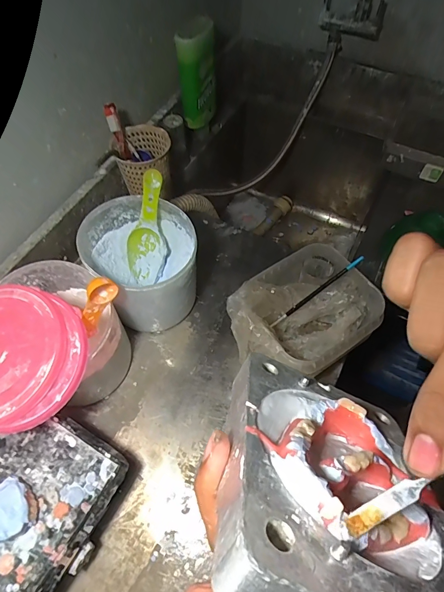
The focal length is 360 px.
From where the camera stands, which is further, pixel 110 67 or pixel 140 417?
pixel 110 67

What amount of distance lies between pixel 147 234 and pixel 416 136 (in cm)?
73.8

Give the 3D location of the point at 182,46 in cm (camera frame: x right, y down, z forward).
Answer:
(-6.8, -43.8, 62.8)

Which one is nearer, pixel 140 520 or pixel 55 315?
pixel 55 315

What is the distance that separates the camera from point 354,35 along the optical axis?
0.77 meters

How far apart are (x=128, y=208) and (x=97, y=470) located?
0.35m

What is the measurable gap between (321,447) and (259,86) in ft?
3.14

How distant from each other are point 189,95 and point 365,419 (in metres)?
0.69

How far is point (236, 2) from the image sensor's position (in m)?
0.81

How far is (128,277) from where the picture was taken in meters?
0.56

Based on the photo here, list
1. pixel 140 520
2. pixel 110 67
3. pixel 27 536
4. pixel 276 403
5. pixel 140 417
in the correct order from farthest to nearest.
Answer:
pixel 110 67 → pixel 140 417 → pixel 140 520 → pixel 27 536 → pixel 276 403

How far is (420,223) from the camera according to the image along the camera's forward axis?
60.4cm

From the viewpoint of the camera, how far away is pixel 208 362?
0.56 metres

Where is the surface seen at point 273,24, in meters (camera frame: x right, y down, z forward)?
(0.118, -0.628, 0.829)

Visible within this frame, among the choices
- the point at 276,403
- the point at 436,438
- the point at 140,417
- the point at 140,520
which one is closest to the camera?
the point at 436,438

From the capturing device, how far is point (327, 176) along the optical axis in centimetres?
97.9

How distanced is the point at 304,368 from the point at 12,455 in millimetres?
358

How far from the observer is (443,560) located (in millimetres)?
149

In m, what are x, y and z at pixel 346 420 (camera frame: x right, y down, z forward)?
(0.073, 0.073, 0.211)

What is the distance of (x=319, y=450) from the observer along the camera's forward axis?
189 millimetres

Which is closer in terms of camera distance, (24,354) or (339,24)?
(24,354)

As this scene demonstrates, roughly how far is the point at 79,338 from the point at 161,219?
23.2cm

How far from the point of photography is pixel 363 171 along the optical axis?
0.91 metres
